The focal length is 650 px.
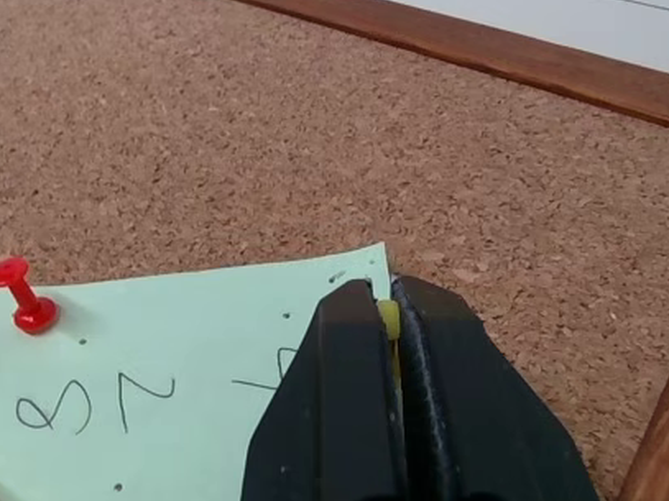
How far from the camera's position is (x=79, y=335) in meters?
0.11

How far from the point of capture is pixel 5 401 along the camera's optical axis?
105 millimetres

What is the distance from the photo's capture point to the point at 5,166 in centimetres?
14.8

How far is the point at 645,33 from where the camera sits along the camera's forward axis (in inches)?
7.78

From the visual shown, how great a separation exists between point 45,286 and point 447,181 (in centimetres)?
8.3

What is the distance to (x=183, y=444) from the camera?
9.9 cm

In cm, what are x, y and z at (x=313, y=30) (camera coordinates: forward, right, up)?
(18.1, -0.6, 6.2)

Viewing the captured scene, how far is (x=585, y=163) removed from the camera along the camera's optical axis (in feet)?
0.45

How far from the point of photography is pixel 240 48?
0.580ft

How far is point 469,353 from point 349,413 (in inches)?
0.72

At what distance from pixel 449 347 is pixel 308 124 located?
0.09m

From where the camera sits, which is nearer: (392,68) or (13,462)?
(13,462)

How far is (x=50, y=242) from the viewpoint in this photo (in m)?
0.13

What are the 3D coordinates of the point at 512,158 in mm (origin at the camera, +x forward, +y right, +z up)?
(139, 38, 20)

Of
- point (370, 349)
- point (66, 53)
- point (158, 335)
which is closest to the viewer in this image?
point (370, 349)

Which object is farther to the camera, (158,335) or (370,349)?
(158,335)
